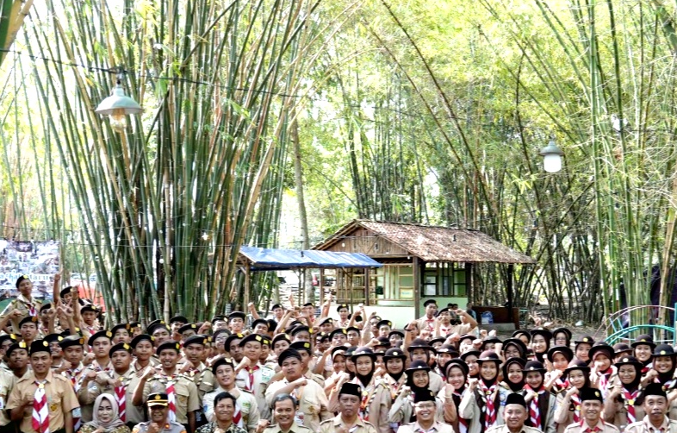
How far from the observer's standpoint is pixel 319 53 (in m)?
8.93

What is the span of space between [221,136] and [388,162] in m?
9.40

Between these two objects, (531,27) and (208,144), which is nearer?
(208,144)

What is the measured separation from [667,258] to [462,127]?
694 centimetres

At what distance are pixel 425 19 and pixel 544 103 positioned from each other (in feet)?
6.96

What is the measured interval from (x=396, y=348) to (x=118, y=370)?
167 cm

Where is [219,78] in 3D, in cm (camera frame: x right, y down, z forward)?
(-91, -106, 742)

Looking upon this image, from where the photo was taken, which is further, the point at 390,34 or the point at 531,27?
the point at 390,34

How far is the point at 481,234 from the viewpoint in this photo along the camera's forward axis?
14840 mm

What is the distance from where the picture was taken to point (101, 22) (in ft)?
22.7

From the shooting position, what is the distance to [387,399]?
16.8 feet

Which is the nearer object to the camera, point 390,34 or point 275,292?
point 390,34

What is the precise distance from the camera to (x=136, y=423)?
5050 mm

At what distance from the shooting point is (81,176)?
7.46 metres

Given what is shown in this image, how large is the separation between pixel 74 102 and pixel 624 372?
194 inches

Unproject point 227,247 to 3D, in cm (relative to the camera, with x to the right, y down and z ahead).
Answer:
(-89, 26, 777)

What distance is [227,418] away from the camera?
185 inches

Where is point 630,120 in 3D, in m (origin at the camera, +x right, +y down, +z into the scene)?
(2.68, -0.89, 8.47)

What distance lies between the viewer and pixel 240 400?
509 centimetres

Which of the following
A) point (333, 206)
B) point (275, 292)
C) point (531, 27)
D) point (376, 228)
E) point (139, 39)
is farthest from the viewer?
point (333, 206)

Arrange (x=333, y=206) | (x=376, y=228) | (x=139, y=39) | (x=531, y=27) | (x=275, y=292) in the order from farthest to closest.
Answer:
(x=333, y=206)
(x=275, y=292)
(x=376, y=228)
(x=531, y=27)
(x=139, y=39)

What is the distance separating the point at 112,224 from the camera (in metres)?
7.28

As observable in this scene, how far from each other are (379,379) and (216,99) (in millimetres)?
3023
